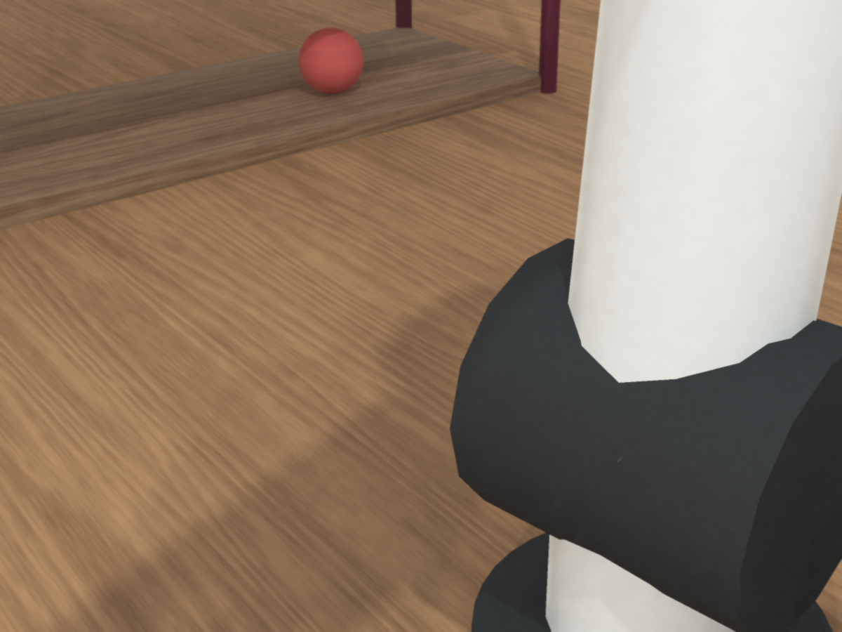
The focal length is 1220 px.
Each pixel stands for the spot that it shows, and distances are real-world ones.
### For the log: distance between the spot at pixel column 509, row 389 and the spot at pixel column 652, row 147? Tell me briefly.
Roughly 9.4 centimetres in a straight line.

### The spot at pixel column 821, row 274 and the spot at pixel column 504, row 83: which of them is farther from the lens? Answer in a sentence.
The spot at pixel column 504, row 83 lies farther out.

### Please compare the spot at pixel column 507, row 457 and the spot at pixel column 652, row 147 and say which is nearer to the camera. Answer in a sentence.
It looks like the spot at pixel column 652, row 147 is nearer.

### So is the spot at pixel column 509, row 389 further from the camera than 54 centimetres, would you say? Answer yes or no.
no

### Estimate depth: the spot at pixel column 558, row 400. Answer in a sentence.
The depth is 37.9 centimetres.

